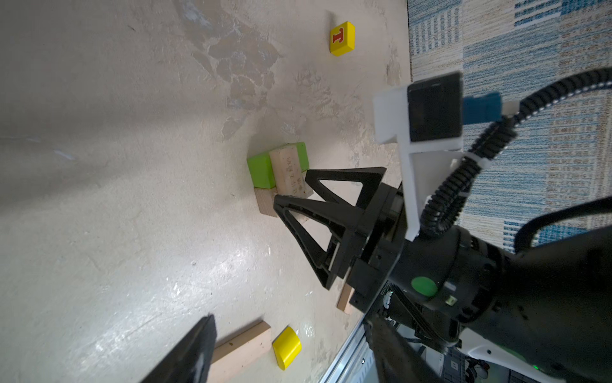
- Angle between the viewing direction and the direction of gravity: 48°
